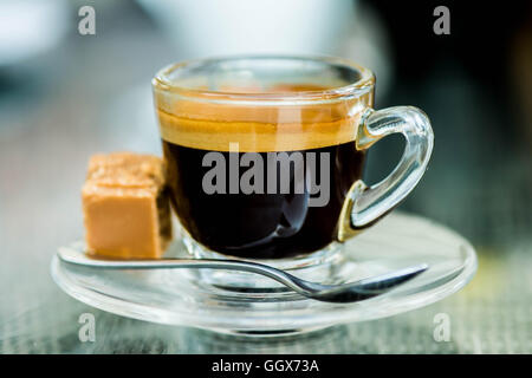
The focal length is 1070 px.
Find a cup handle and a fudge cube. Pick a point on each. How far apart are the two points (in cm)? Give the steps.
Cup handle: at (404, 168), depth ≈ 30.4 cm
Fudge cube: at (125, 207), depth ≈ 31.1 cm
Offset in the image plane ≈ 8.1 cm
Depth offset = 31.1 - 30.4 = 0.7 cm
Distance = √(offset in the image plane² + depth offset²) = √(8.1² + 0.7²) = 8.1 cm
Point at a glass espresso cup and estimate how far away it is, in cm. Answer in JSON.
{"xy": [280, 154], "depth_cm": 29.1}
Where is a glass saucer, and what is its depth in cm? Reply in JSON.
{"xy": [281, 301], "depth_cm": 28.4}
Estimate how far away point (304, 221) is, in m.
0.303
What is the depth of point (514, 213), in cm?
38.9
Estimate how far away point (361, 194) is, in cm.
31.3
